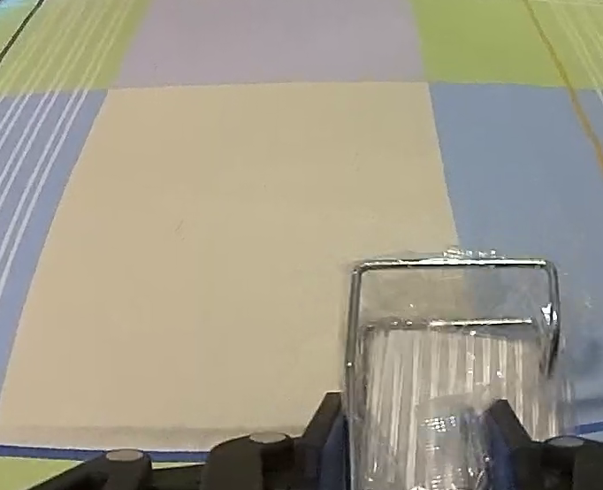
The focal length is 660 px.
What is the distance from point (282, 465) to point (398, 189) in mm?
152

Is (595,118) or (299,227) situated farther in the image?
(595,118)

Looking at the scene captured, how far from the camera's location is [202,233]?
227 millimetres

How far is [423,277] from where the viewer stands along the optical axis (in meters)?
0.166

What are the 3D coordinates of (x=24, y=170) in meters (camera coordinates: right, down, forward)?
(-0.113, -0.030, 0.250)

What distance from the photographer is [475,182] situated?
0.798 ft

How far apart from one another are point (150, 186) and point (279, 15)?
5.52 inches

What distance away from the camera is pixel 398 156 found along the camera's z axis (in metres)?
0.254

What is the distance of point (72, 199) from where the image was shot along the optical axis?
238 mm

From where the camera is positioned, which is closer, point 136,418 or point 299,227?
point 136,418

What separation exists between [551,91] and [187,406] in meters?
0.217

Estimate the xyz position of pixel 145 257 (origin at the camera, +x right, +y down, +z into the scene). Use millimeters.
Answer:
(-53, 4, 218)

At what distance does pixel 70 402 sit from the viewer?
7.13 inches

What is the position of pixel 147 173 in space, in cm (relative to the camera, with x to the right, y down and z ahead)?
(-5.9, -2.7, 24.7)

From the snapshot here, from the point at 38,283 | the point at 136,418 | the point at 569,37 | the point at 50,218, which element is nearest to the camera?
the point at 136,418

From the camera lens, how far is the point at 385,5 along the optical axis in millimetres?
342

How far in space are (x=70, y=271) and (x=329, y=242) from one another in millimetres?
89

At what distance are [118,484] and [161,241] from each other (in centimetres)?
14.0

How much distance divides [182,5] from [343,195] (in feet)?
0.565

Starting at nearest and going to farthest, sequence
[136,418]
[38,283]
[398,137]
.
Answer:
[136,418], [38,283], [398,137]

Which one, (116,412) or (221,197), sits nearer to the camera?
(116,412)

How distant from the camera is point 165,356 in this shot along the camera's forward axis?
0.192 meters

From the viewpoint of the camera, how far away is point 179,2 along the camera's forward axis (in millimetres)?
345
